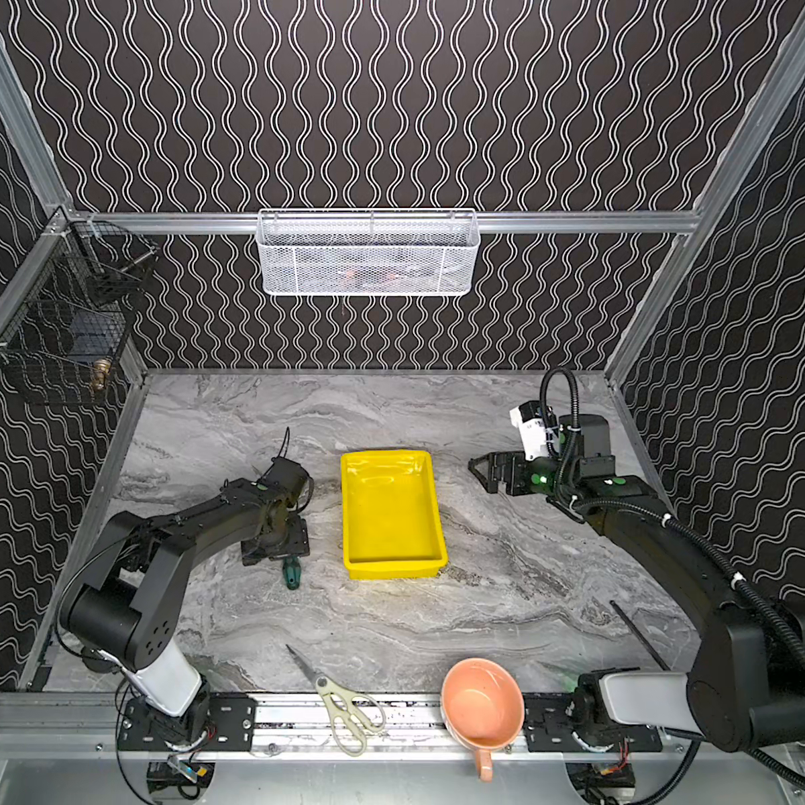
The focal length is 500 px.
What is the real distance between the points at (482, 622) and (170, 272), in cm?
92.2
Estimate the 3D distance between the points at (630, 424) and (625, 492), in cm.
67.4
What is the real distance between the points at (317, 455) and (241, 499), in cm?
43.4
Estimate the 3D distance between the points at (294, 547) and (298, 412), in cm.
38.6
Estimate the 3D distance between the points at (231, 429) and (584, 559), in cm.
76.6
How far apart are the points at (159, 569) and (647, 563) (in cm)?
51.6
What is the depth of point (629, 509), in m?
0.58
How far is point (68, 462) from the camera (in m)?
0.97
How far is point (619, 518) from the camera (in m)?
0.59
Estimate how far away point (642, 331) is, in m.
1.14
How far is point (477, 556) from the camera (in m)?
0.94
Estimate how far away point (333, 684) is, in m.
0.79
